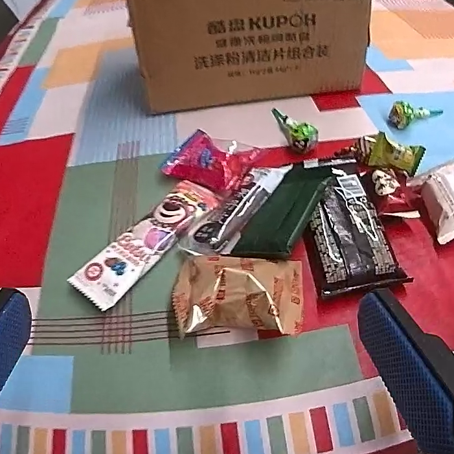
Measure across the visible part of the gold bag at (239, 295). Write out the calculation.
Physical size: about 8.0 cm
Edge pixels: (171, 296), (304, 295)
Apparent size = sqrt((304 - 171)^2 + (296 - 295)^2) = 133 px
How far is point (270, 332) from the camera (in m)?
0.225
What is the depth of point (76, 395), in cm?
20.5
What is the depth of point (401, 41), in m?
0.492
